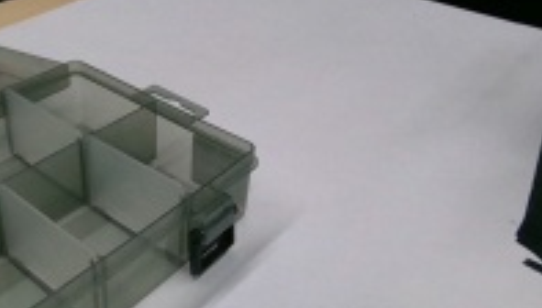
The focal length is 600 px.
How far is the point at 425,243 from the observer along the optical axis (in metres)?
0.298

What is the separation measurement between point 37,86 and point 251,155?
0.131m

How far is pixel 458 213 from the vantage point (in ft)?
1.054

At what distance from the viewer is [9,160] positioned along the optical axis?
1.022ft

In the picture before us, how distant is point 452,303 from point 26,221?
0.597ft

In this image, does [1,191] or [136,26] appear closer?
[1,191]

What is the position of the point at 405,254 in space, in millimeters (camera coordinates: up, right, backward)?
(-47, 62, -291)

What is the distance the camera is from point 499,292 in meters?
0.277

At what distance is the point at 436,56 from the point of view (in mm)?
479

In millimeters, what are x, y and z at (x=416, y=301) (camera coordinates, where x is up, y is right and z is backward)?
(-63, 61, -267)

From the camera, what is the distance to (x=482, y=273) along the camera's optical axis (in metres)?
0.286

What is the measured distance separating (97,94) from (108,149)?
7.8 cm

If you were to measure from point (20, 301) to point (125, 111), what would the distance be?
118 mm

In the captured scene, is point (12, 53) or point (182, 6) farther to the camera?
point (182, 6)

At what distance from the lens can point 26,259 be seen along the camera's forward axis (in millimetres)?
245

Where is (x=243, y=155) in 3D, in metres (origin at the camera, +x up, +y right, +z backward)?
(0.000, -0.013, -0.269)

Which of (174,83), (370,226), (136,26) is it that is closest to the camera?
(370,226)

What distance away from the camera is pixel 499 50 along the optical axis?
19.58 inches

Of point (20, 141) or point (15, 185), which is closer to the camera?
point (15, 185)

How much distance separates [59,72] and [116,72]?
0.279ft

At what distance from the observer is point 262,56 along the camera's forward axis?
17.74 inches

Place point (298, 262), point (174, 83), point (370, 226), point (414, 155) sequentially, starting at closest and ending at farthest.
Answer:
point (298, 262) → point (370, 226) → point (414, 155) → point (174, 83)

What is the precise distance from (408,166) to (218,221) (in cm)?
14.0
